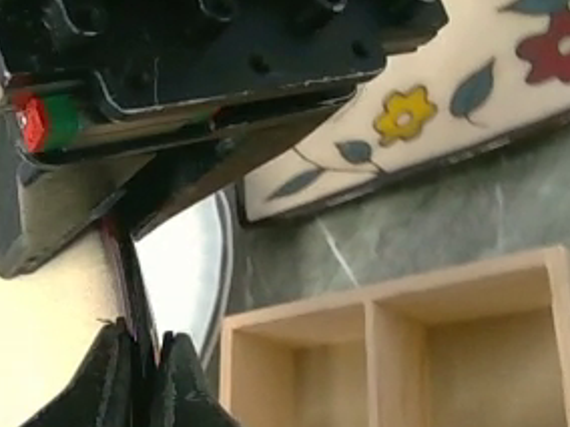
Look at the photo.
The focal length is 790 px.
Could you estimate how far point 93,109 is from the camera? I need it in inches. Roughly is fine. roughly 4 inches
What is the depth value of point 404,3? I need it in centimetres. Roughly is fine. roughly 14 centimetres
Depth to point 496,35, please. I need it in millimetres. roughly 397 millimetres
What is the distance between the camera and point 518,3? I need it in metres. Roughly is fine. roughly 0.40 metres
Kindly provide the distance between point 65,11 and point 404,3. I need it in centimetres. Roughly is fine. roughly 6 centimetres
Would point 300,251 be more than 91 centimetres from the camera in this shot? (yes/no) no
